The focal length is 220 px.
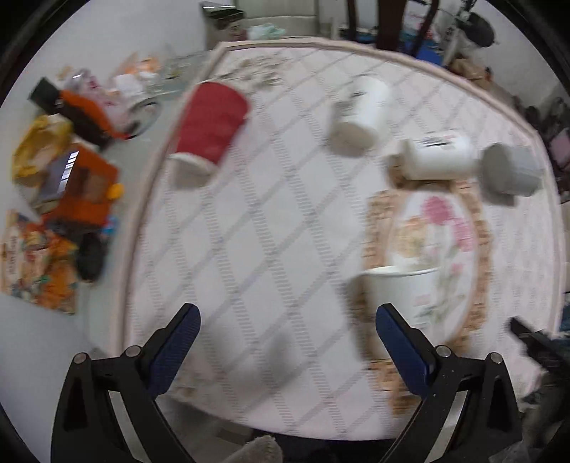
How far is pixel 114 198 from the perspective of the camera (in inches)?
11.80

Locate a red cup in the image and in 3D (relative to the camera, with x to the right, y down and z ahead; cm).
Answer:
[210,125], at (-9.5, -14.5, 23.5)

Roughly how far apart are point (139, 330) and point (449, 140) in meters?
0.510

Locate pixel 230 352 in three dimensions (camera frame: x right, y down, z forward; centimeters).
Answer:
(-7.0, 13.9, 24.3)

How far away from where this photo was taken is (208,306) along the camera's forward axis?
10.05 inches

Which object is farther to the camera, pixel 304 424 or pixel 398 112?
pixel 398 112

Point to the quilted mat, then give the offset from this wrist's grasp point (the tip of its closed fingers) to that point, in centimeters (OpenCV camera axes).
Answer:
(249, 249), offset (-4.4, -2.4, 13.3)

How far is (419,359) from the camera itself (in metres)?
0.065

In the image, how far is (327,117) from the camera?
0.946 feet

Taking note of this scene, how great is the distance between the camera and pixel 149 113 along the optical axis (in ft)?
1.114

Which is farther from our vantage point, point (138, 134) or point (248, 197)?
point (138, 134)

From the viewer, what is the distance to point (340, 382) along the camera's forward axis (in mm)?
223

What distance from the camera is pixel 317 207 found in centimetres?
26.5

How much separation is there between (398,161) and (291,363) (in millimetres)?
302

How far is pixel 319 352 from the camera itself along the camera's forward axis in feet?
0.767

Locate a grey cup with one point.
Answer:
(511, 171)

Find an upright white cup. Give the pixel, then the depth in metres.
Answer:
(402, 296), 0.186 metres

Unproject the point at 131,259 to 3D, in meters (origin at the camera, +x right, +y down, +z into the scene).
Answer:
(-0.240, 0.029, 0.279)

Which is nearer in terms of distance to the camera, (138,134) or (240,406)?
(240,406)

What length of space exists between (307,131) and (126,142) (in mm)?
371

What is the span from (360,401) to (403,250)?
8.06 inches
